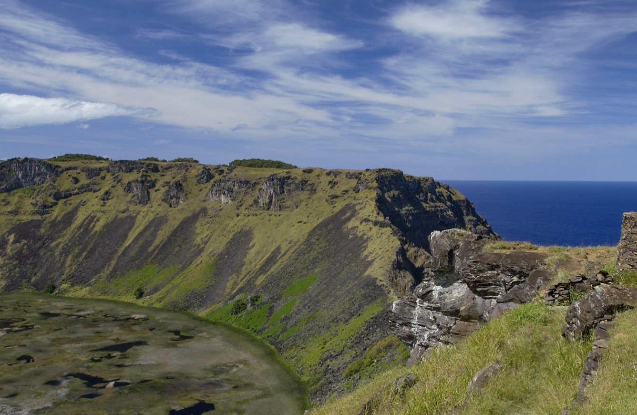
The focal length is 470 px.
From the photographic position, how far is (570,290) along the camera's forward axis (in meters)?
16.3

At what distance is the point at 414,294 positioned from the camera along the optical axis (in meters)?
23.0

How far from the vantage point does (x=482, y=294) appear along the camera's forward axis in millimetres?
19946

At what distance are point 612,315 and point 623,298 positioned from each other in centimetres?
66

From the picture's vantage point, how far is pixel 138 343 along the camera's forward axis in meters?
75.6

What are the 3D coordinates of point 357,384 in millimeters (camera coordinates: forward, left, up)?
(50486, -4350, -19480)

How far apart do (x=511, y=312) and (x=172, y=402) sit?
48.0m

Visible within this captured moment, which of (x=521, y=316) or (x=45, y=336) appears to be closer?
(x=521, y=316)

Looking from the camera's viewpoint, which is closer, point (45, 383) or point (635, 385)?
point (635, 385)

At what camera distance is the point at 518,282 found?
1899 centimetres

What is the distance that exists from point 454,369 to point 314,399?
4455 cm

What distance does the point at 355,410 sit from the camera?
14155 millimetres

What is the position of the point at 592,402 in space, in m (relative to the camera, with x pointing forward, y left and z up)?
(9.03, -5.49, -3.91)

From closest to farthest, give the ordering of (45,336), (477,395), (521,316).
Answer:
(477,395), (521,316), (45,336)

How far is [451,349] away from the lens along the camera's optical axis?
16.5 meters

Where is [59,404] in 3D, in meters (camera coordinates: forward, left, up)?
(51.99, 28.60, -21.97)

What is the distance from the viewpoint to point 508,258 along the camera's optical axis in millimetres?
19563

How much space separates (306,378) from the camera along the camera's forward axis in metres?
61.5

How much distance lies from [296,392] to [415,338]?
39.7m

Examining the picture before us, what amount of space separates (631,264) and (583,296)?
196 inches

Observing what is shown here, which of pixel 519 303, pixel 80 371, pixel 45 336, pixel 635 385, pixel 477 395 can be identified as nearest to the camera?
pixel 635 385

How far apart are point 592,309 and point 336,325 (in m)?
60.5

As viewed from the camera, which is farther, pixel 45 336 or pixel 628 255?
pixel 45 336
